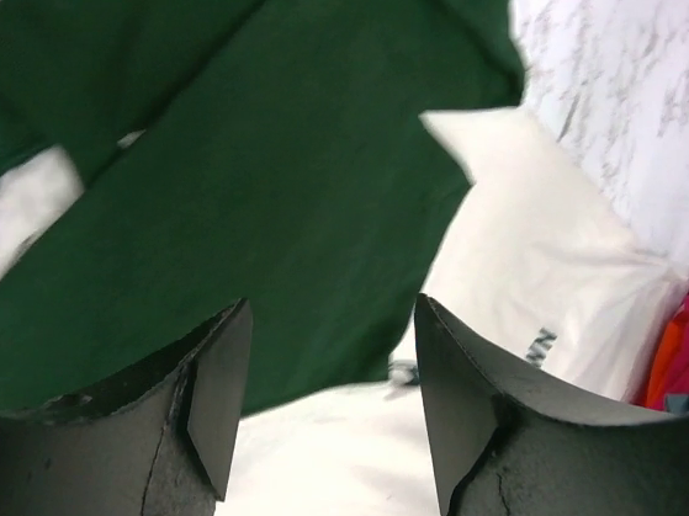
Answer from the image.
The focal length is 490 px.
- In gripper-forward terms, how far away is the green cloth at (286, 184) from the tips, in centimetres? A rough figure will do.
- 11 centimetres in the pointing direction.
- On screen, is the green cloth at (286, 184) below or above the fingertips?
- In the image, the green cloth at (286, 184) is above the fingertips.
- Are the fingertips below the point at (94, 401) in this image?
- No.
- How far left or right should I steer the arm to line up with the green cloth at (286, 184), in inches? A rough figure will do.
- 1 inch to the left.
